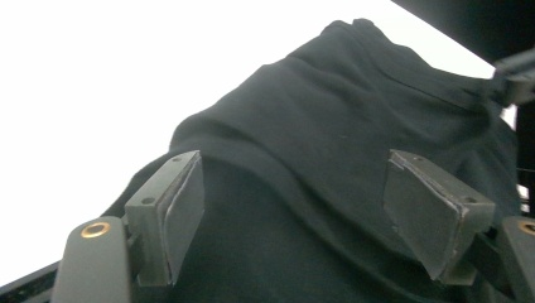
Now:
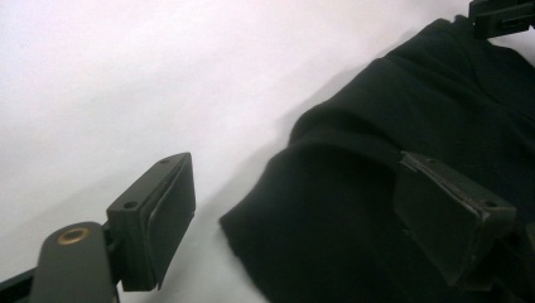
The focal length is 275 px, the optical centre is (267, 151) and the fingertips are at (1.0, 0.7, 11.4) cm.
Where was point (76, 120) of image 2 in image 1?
out of view
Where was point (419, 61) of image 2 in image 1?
[311, 61]
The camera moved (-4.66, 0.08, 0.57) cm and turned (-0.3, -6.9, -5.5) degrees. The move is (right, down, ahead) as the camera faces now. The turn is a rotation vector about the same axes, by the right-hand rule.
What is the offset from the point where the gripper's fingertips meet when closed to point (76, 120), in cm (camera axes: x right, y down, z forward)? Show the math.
Match in image 1: out of view, so can't triangulate
Estimated depth: about 13.0 cm
Right of the camera: about -9.2 cm
Down from the camera: about -1.5 cm
From the fingertips = (right, down, depth) - fingertips = (-9.2, -1.5, 13.0) - (1.0, 0.7, 11.4) = (-10.2, -2.2, 1.6) cm
Would the fingertips close on that exact spot? no
